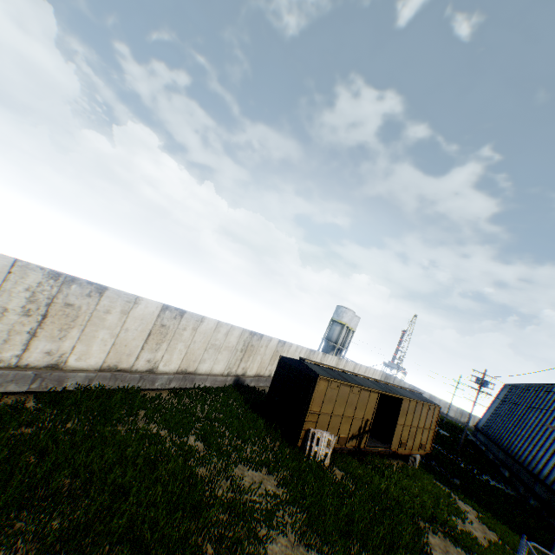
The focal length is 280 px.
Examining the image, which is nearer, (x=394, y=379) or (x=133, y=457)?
(x=133, y=457)

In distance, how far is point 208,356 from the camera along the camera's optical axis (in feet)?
48.0

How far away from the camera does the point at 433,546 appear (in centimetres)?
1028

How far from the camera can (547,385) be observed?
33.8 metres

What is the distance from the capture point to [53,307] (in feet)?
26.9

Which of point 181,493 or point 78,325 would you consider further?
point 78,325

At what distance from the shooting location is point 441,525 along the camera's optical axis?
1168 centimetres

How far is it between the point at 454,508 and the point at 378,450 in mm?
4158

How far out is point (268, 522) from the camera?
7660mm

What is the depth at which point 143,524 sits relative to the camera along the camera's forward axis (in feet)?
18.1

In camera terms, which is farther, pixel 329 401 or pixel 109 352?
pixel 329 401

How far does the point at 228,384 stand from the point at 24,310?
36.9ft

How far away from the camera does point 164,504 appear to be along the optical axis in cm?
614

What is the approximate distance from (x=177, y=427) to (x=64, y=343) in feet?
15.7

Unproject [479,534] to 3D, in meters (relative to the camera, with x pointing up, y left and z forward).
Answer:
(-12.07, -9.46, 13.02)

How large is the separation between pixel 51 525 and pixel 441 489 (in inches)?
739

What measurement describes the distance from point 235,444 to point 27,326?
8.00 m

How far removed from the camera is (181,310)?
12.2 metres

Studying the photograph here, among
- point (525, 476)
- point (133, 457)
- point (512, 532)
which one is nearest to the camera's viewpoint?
point (133, 457)

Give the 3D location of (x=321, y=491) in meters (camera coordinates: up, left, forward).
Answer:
(-7.76, -1.59, 10.08)

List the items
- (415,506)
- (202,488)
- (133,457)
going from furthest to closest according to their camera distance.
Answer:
(415,506) > (133,457) > (202,488)

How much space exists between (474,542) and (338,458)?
6.10 m

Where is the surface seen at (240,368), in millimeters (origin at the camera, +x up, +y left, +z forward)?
(-5715, 2324, 17500)
